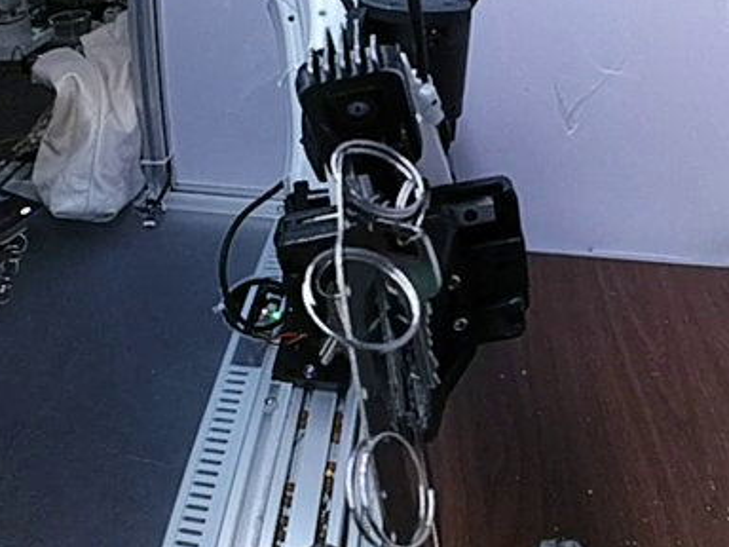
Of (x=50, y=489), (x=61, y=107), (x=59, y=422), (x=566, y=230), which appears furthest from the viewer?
(x=566, y=230)

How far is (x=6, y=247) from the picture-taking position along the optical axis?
68.8 cm

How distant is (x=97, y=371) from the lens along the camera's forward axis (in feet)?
1.852

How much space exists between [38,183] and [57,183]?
0.047m

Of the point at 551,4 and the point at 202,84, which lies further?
the point at 202,84

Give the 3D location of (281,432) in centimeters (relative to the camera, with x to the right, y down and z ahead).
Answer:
(-7.0, 13.2, 52.6)

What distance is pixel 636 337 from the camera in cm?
62.8

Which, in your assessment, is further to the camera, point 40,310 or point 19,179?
point 19,179

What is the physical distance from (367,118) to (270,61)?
0.546 metres

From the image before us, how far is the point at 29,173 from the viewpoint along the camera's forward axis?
0.831m

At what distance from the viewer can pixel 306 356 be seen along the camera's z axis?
1.927ft

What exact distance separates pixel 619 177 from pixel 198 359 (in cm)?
54.2

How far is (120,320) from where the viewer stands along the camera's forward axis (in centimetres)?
62.1

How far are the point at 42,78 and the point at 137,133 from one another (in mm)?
148

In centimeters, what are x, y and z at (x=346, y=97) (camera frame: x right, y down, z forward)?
(-0.6, -5.5, 19.8)

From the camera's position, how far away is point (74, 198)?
0.704 metres

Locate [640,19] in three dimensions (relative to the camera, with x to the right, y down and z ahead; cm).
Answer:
(30.6, -28.2, 63.4)

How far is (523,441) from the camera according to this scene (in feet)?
1.721

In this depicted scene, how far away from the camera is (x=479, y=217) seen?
259 mm

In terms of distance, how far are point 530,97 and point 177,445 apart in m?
0.529

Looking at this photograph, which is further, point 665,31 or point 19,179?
point 19,179

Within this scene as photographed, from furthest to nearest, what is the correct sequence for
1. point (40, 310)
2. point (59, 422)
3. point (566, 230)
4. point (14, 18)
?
point (14, 18) → point (566, 230) → point (40, 310) → point (59, 422)

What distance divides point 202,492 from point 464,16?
1.276 feet
